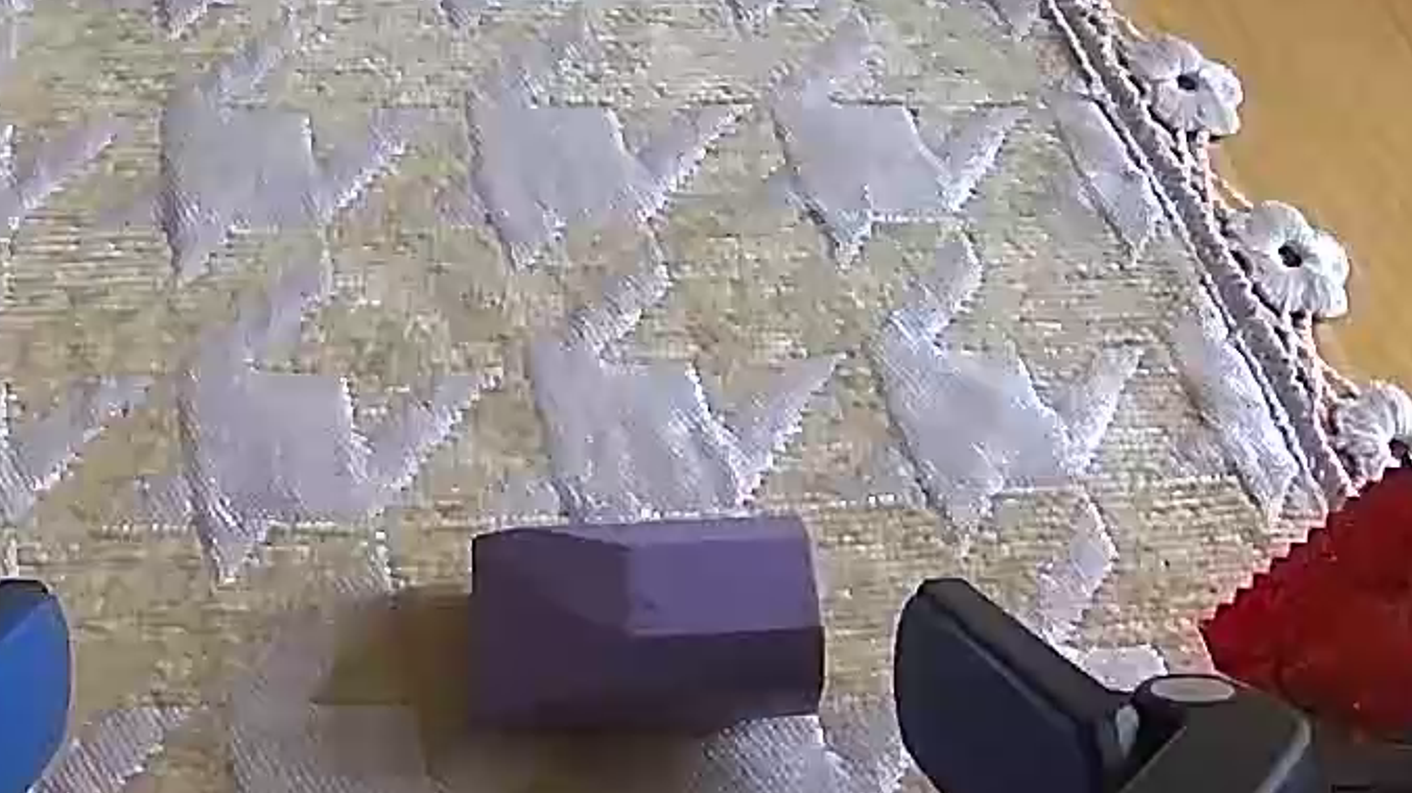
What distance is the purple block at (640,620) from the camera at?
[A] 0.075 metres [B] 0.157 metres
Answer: B
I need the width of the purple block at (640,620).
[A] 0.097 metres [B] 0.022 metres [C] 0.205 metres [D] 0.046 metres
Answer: B
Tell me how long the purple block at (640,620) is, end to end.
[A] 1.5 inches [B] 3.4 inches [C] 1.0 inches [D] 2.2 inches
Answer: A
